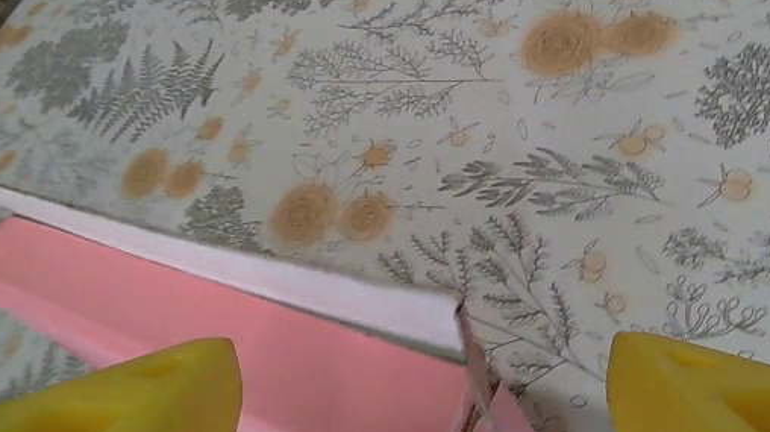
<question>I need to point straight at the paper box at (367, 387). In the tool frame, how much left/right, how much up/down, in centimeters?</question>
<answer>Left 1.2 centimeters; down 3.1 centimeters.</answer>
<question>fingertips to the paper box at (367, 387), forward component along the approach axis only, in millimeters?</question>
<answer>23 millimeters.</answer>
